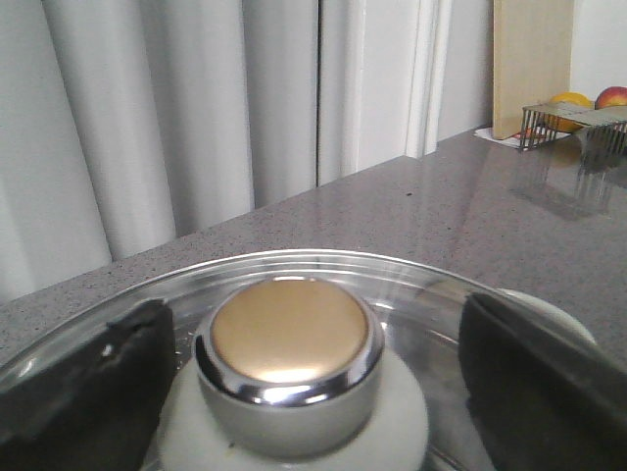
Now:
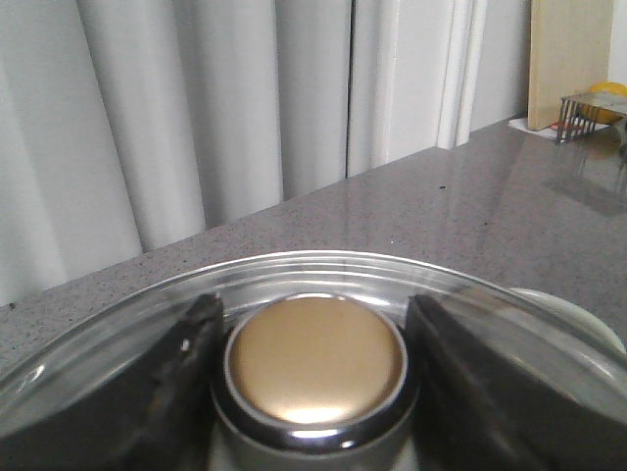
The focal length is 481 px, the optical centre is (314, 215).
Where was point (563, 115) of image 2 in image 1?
[525, 124]
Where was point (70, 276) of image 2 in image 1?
[37, 286]
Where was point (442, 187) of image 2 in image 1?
[409, 194]
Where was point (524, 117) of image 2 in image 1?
[489, 126]
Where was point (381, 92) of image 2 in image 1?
[349, 103]
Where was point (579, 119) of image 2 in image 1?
[541, 128]
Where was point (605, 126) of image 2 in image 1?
[567, 134]
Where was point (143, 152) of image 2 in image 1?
[111, 162]
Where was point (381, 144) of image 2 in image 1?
[351, 153]
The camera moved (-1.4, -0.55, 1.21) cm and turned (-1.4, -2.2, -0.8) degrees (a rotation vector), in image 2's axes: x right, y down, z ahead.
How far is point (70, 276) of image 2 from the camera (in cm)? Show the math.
Match in image 1: (37, 286)
Lens distortion: small
With the camera's turn undone = (37, 286) rotated by (1.4, 2.2, 0.8) degrees = (61, 269)
Shift in x = 61 − 70 = -9 px, too small to triangulate
Estimated depth ≈ 46.8 cm
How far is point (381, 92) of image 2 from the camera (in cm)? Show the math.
Match in image 1: (349, 103)
Lens distortion: small
With the camera's turn undone = (349, 103) rotated by (1.4, 2.2, 0.8) degrees = (370, 91)
Shift in x = 370 − 381 = -11 px
Pixels from centre = 370 − 314 = 56 px
Depth = (focal length × move right − pixels from centre × move ahead) ÷ shift = (481 × (-1.4) − 56 × 1.21) ÷ (-11) = (-673.4 − 67.76) ÷ (-11) = -741.16 ÷ (-11) = 67.4 cm
